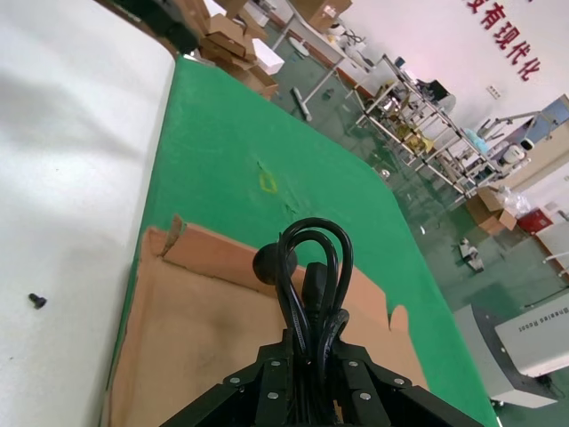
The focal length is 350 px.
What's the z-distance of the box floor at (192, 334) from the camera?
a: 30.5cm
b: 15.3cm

a

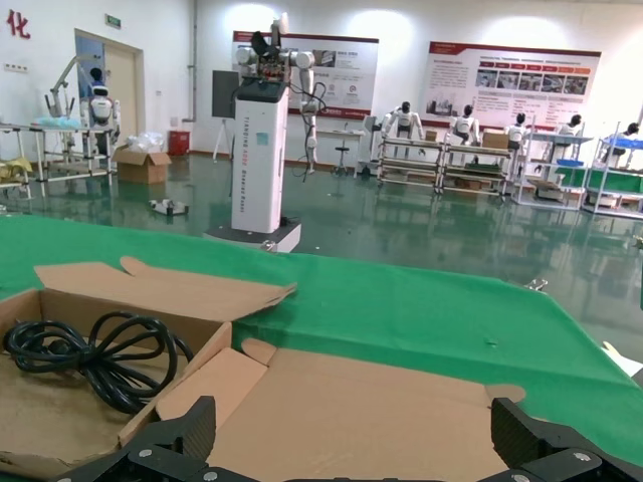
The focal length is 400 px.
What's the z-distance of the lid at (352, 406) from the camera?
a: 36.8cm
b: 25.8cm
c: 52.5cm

a

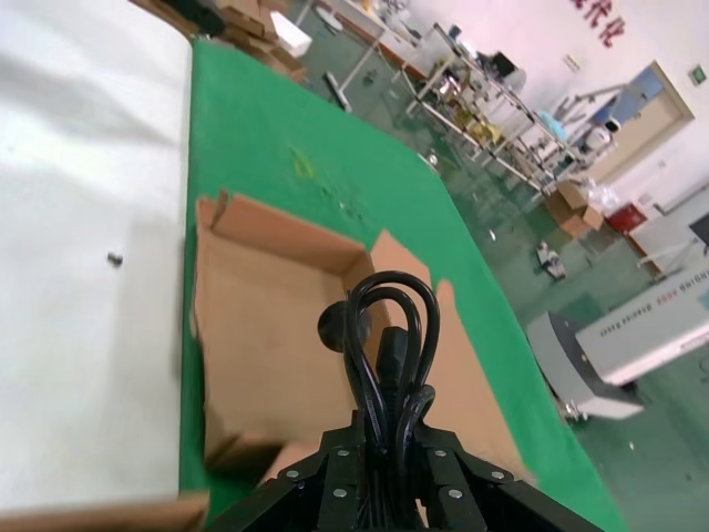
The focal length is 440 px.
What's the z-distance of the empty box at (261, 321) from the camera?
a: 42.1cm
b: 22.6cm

a

